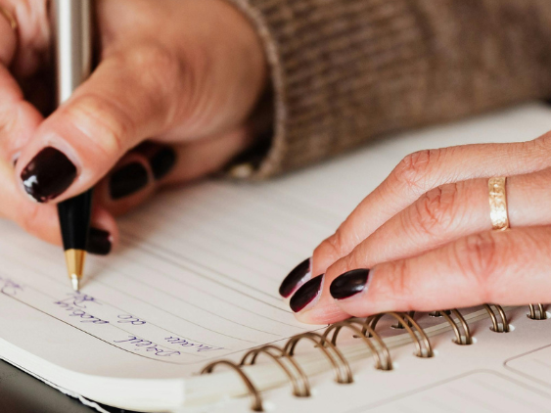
Give me the range from the camera to the ribbed sweater cuff. A rough figure will do. Answer: 44cm.
Give me the range from the camera to the black pen grip. A rough figure will do. Answer: 36cm.
